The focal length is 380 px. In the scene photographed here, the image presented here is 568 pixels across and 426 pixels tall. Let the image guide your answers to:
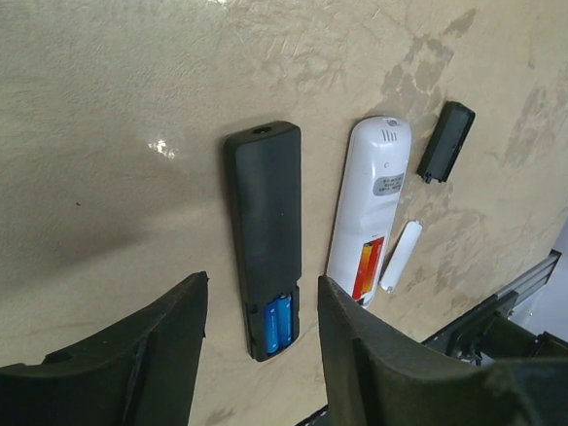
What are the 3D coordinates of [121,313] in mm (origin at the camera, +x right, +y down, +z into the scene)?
(-74, 46, 171)

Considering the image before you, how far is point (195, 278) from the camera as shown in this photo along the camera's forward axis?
135mm

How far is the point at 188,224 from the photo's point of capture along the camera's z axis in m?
0.173

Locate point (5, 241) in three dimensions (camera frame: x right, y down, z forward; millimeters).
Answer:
(-96, 10, 129)

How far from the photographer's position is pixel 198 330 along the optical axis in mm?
127

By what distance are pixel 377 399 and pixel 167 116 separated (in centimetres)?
12.5

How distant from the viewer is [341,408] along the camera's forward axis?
0.298ft

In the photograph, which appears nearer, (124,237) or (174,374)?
(174,374)

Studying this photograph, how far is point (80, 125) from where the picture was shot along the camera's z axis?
0.130 m

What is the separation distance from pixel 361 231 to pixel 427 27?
12.6cm

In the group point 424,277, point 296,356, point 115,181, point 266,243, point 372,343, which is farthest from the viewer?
point 424,277

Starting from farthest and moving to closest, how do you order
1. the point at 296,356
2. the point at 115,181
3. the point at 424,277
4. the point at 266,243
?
the point at 424,277, the point at 296,356, the point at 266,243, the point at 115,181

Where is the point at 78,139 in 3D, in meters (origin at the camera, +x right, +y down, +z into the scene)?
(-0.071, -0.025, 0.131)

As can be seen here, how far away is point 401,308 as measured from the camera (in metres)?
0.368

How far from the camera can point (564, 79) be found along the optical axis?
1.278 ft

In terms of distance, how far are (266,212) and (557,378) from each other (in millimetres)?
155

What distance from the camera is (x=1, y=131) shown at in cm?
11.6

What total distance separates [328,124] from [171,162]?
88 millimetres

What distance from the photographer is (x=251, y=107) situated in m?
0.169

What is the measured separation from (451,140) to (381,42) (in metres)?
0.116

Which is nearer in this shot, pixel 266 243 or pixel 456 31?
pixel 266 243

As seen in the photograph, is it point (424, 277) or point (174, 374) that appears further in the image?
point (424, 277)

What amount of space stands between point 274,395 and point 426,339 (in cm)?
25.0
